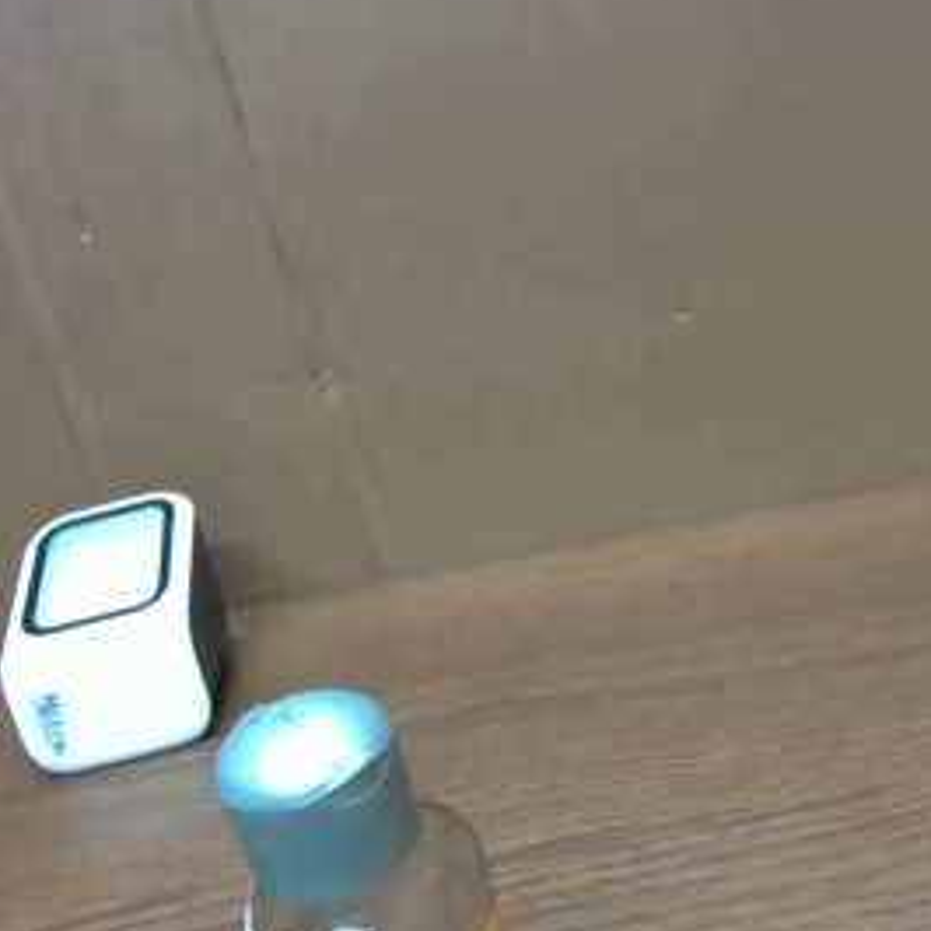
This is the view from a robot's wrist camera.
width across the silver cap at 313,771: 0.029 m.
